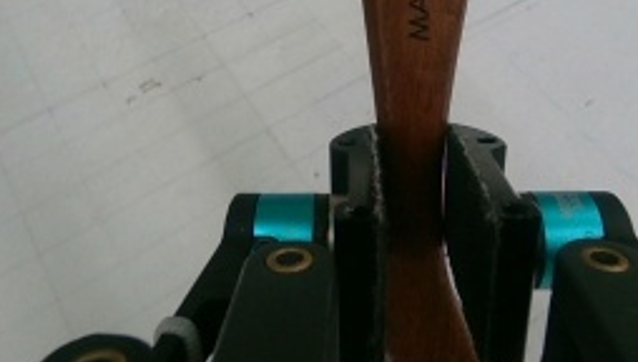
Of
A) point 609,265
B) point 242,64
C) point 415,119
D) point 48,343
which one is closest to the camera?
point 609,265

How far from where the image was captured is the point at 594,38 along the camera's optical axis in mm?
238

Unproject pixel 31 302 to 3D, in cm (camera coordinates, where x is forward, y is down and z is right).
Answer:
(19.7, 4.2, -9.9)

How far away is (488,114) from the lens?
0.222 metres

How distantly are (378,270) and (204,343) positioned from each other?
0.024 meters

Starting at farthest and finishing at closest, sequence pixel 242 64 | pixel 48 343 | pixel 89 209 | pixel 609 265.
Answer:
pixel 242 64, pixel 89 209, pixel 48 343, pixel 609 265

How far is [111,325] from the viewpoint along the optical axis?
0.630 feet

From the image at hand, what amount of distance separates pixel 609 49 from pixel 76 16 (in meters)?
0.243

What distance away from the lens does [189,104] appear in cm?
23.0

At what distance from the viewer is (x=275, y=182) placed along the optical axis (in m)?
0.213

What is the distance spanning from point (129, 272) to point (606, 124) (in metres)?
0.195

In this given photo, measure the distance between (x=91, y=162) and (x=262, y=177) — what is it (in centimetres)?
6.8

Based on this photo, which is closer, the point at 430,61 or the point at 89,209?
the point at 430,61

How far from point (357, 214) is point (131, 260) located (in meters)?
0.146

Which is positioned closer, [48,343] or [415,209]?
[415,209]

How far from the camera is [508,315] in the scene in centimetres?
7.6

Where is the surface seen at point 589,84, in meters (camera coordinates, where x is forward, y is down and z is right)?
(0.227, -0.042, 0.117)

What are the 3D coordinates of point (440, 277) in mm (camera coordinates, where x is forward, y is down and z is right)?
(98, 17, 22)

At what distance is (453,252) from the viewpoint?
9.4cm

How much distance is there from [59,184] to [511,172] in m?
0.175

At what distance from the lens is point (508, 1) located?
0.818 feet

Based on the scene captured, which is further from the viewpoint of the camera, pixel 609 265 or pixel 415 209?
pixel 415 209

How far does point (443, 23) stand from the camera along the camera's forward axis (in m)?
0.082
